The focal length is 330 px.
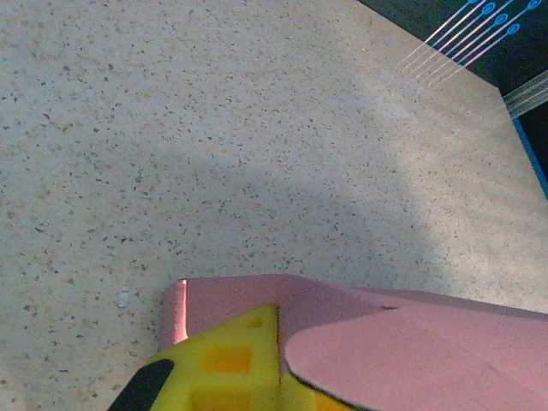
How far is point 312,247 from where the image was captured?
25.2 cm

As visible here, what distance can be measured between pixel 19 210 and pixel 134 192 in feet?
0.184

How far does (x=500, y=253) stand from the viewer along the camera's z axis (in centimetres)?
40.3

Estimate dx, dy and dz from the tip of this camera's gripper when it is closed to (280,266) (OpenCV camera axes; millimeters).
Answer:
(3, 8, 138)

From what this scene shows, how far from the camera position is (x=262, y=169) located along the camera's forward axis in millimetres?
257

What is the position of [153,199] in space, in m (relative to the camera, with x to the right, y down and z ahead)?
(-0.073, -0.003, 0.203)

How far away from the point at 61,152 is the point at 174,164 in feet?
0.209

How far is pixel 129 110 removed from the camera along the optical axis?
0.218 metres

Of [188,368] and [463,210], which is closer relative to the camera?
[188,368]

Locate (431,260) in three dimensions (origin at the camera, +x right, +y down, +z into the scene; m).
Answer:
(0.154, 0.054, 0.324)

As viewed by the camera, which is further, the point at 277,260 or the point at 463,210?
the point at 463,210

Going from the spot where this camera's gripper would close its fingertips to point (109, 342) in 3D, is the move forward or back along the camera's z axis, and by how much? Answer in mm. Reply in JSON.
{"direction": "forward", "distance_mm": 69}

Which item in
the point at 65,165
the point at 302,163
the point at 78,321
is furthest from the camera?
the point at 302,163

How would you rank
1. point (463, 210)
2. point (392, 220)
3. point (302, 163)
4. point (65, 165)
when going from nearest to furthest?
point (65, 165)
point (302, 163)
point (392, 220)
point (463, 210)

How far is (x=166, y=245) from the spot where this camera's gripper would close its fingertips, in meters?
0.122

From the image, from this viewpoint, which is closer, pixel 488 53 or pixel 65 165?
pixel 65 165

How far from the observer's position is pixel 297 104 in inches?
12.17

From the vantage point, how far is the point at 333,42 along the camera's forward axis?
0.388 metres

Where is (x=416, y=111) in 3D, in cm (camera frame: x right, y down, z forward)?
(18.6, -12.1, 43.2)

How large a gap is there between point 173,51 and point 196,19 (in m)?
0.051

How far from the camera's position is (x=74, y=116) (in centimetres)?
19.7

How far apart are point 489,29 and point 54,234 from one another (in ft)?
2.154

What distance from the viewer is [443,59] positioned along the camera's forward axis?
1.832ft

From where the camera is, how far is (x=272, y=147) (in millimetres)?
271

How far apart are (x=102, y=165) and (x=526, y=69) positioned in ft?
2.438

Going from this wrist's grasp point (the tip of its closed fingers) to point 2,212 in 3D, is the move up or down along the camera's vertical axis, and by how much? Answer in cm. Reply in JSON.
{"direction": "up", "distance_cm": 3.0}

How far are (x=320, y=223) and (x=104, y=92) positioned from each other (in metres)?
0.179
